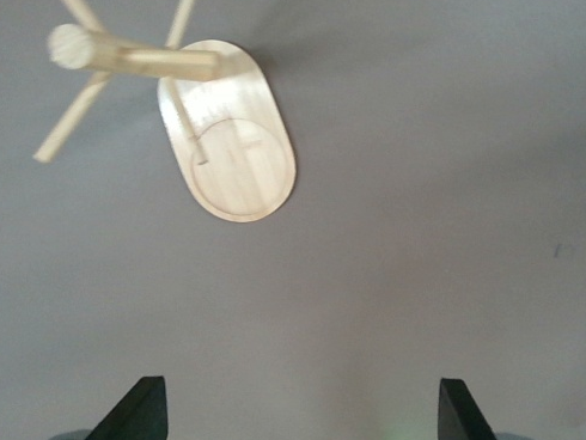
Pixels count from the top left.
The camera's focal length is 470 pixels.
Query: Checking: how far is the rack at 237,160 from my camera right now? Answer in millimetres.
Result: 578 mm.
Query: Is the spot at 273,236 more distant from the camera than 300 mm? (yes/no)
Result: Yes.
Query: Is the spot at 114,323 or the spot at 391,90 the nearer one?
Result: The spot at 391,90.
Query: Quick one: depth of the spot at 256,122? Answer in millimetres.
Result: 563 mm.
